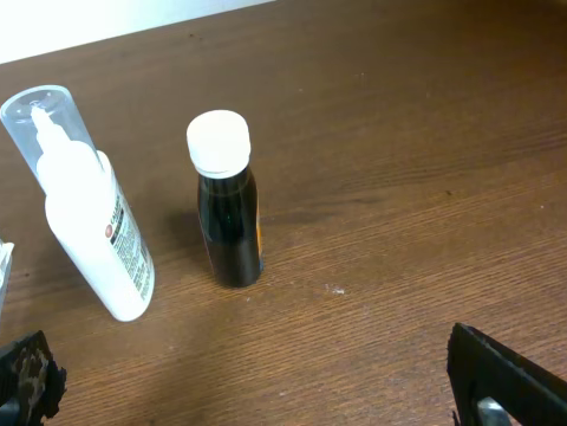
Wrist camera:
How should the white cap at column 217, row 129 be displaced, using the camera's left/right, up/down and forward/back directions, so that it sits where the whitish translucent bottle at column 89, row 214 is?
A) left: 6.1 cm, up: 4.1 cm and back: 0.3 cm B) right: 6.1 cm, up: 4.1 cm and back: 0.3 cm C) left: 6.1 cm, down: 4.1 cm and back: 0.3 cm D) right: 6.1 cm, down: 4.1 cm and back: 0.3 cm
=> C)
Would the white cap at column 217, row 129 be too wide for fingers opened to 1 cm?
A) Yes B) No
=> A)
